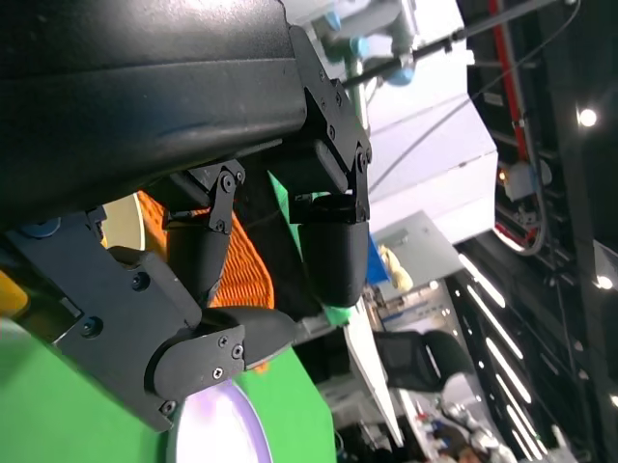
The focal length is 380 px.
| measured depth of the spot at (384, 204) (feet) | 7 |
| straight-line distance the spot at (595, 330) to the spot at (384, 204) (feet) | 11 |
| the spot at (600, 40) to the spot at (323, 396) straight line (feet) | 11 |
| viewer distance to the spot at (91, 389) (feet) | 1 |
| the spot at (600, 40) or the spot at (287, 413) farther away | spot at (600, 40) |
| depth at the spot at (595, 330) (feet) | 13 |
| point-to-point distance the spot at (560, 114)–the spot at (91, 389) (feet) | 14 |
